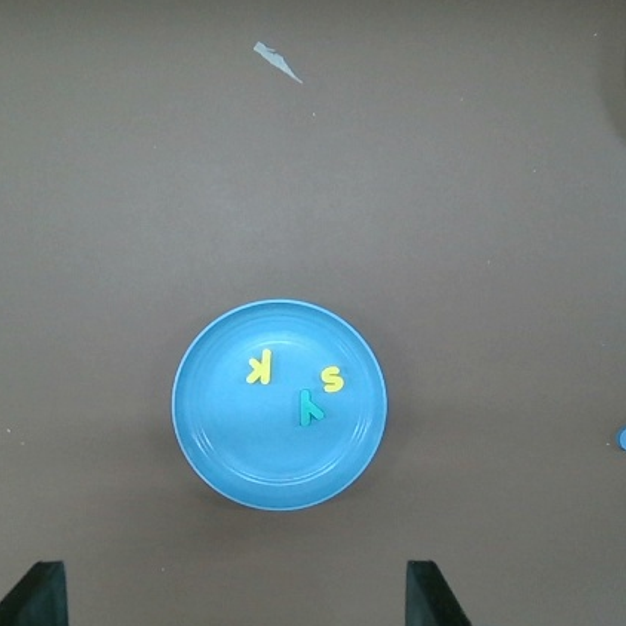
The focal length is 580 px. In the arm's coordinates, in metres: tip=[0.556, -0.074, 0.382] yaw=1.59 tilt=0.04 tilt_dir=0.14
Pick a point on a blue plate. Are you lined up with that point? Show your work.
Blue plate: pixel (278, 398)
Spot straight below the gripper: (262, 372)
Error right in the picture ≈ 0.015 m
Error up in the picture ≈ -0.025 m
Picture right, in the arm's axes = (cos(yaw), sin(yaw)) = (cos(1.59), sin(1.59)) = (-0.019, 1.000)
Picture up, in the arm's axes = (-sin(yaw), cos(yaw)) = (-1.000, -0.019)
Move = error right · picture right + error up · picture up = 0.015 · (-0.019, 1.000) + (-0.025) · (-1.000, -0.019) = (0.025, 0.015) m
Target = tip + move = (0.556, -0.074) + (0.025, 0.015) = (0.581, -0.059) m
Length of the move = √(0.025² + 0.015²) = 0.029 m
Lined up (within 0.02 m)? 0.029 ≥ 0.02, so no
